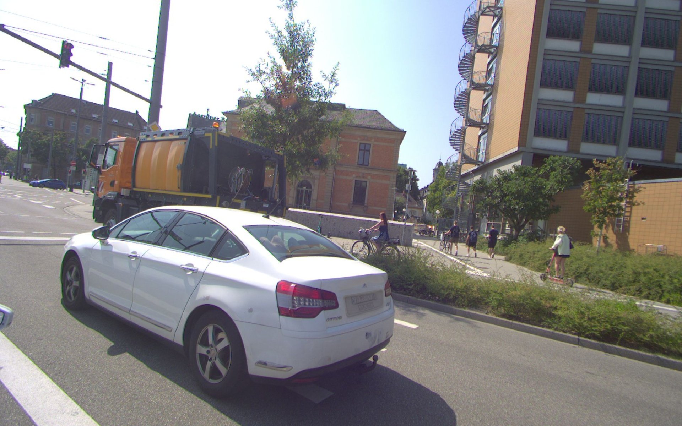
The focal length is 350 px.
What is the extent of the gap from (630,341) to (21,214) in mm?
20899

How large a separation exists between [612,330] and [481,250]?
18.9 metres

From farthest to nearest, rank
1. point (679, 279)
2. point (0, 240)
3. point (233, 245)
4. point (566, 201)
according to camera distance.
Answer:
point (566, 201) → point (679, 279) → point (0, 240) → point (233, 245)

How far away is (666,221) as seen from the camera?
721 inches

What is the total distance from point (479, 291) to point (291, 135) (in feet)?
20.8

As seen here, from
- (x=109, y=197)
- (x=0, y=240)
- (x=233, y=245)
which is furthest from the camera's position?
(x=109, y=197)

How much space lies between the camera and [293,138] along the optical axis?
10.7 meters

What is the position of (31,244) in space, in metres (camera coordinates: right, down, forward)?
(-7.51, 0.50, 8.46)

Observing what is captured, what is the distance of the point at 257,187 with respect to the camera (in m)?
9.60

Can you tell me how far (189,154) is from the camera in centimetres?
775

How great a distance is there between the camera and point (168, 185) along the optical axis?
8230mm

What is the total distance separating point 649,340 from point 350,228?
16.2m

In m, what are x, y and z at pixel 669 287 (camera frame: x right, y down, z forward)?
(9.76, 1.87, 10.45)

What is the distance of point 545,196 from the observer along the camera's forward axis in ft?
73.4

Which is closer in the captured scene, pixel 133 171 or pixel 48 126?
pixel 133 171

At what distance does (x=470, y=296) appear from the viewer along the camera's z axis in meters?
7.22

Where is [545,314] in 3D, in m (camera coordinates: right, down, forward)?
(3.79, 1.66, 6.55)

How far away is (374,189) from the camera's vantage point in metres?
39.1

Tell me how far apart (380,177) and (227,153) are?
31.3 m

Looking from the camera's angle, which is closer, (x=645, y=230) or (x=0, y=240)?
(x=0, y=240)

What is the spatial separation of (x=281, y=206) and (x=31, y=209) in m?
17.4

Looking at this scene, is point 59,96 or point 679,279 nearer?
point 679,279

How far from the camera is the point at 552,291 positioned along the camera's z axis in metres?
7.00
